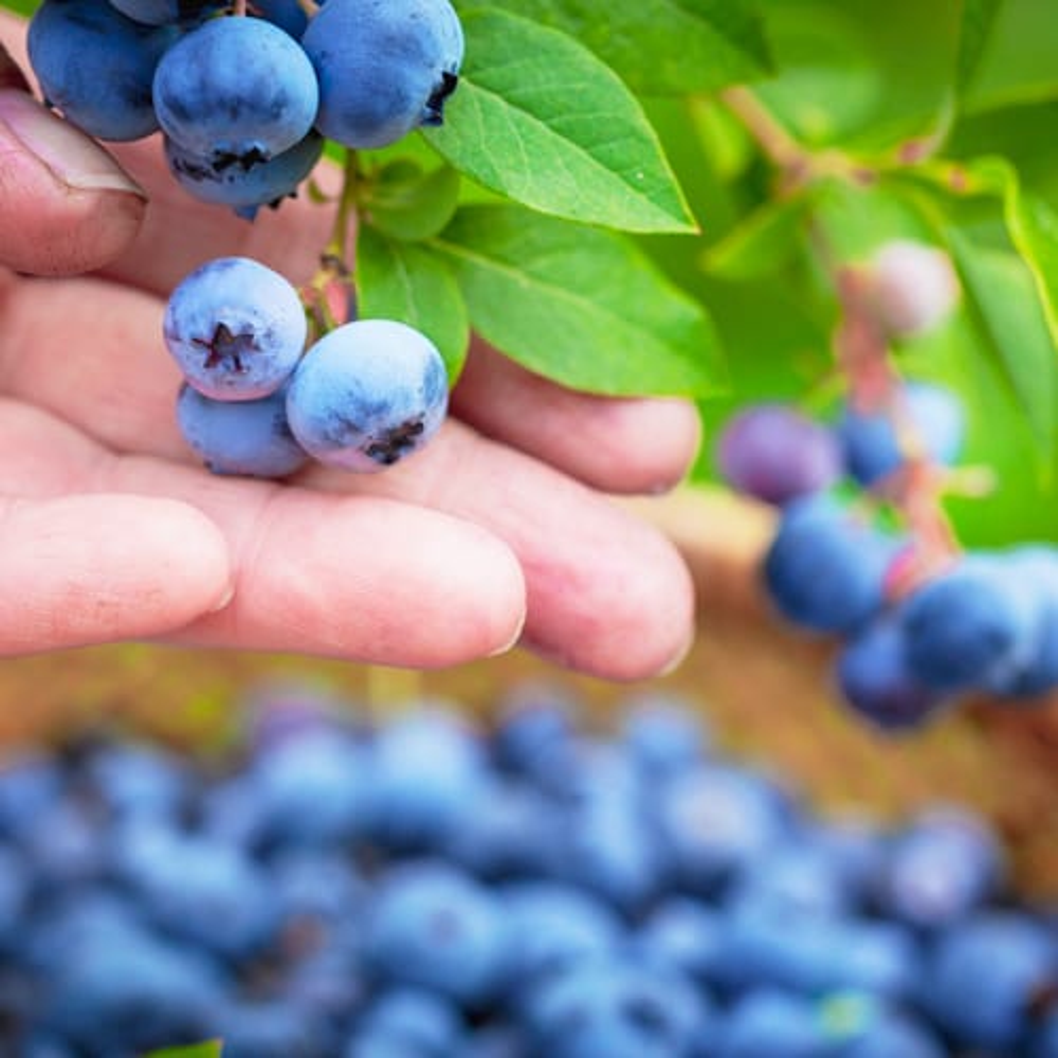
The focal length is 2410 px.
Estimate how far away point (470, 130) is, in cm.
24.1
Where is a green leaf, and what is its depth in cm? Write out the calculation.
Position in the image: (578, 305)
Edges: (443, 233), (718, 377)
Span in pixels = sqrt((718 - 443)^2 + (377 - 233)^2) = 310 px
True span ≈ 3.5 cm
Depth = focal length * true span / span in pixels = 2410 * 3.5 / 310 = 27.2 cm
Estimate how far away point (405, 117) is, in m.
0.234
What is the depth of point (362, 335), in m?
0.243
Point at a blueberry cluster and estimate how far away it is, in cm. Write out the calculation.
Position in the image: (295, 381)
Edges: (163, 333), (439, 426)
Span in pixels = sqrt((439 - 163)^2 + (426 - 333)^2) = 291 px
True span ≈ 3.0 cm
Depth = focal length * true span / span in pixels = 2410 * 3.0 / 291 = 24.8 cm
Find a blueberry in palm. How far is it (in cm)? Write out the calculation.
Position in the image: (367, 394)
Edges: (295, 436), (439, 354)
Span in pixels = sqrt((439 - 295)^2 + (436 - 354)^2) = 166 px
True span ≈ 1.7 cm
Depth = focal length * true span / span in pixels = 2410 * 1.7 / 166 = 24.7 cm
